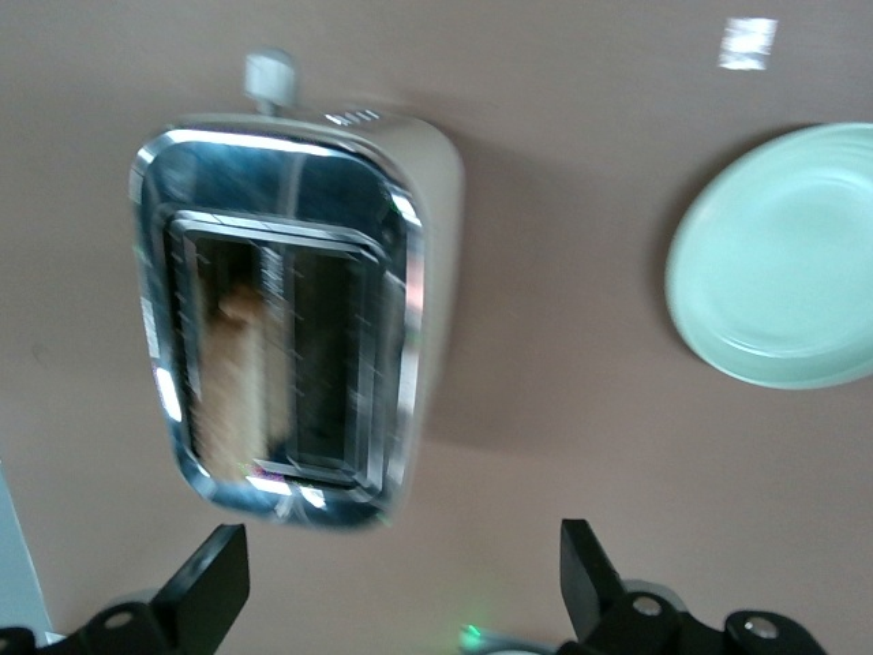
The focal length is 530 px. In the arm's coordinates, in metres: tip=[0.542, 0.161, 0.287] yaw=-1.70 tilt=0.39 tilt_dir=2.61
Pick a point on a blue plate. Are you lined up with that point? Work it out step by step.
Blue plate: pixel (771, 253)
Where the gripper would land: (484, 250)
Error right in the image ~ 0.218 m
Error up in the image ~ 0.004 m
Image right, in the arm's axes = (cos(yaw), sin(yaw)) = (cos(-1.70), sin(-1.70)) = (-0.129, -0.992)
Image up, in the arm's axes = (-sin(yaw), cos(yaw)) = (0.992, -0.129)
Move = error right * image right + error up * image up = 0.218 * (-0.129, -0.992) + 0.004 * (0.992, -0.129) = (-0.024, -0.217) m
Target = tip + move = (0.542, 0.161) + (-0.024, -0.217) = (0.518, -0.056) m
Distance to move = sqrt((-0.024)**2 + (-0.217)**2) = 0.218 m
Lined up (within 0.02 m)? 0.218 >= 0.02, so no
